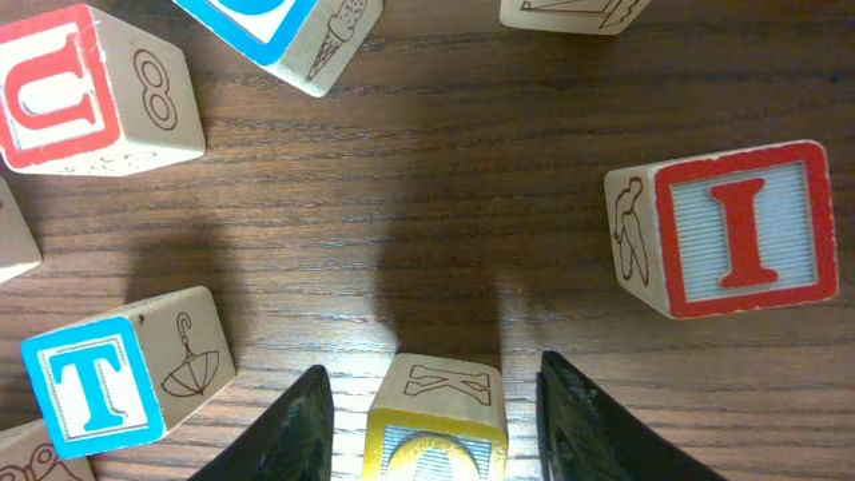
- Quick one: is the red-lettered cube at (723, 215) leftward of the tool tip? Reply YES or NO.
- NO
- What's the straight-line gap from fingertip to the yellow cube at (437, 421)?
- Approx. 0.7 centimeters
